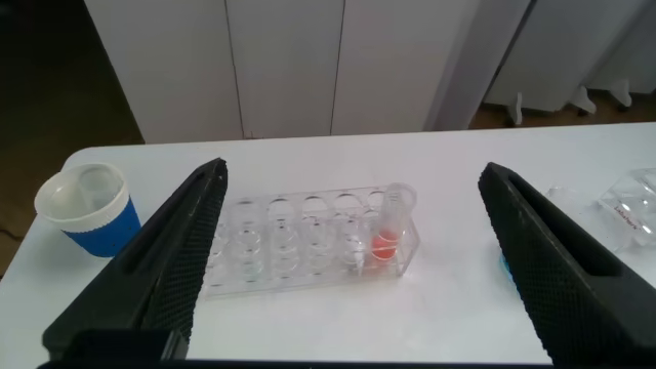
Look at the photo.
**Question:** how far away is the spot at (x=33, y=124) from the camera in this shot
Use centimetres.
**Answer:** 166.9

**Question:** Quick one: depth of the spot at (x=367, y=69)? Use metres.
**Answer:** 1.201

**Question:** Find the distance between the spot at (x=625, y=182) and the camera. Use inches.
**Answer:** 17.1

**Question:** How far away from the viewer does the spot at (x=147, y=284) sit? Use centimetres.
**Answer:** 7.0

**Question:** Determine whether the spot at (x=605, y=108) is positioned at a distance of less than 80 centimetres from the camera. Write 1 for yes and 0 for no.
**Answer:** 0

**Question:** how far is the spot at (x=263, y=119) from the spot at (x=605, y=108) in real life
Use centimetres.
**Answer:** 193.3

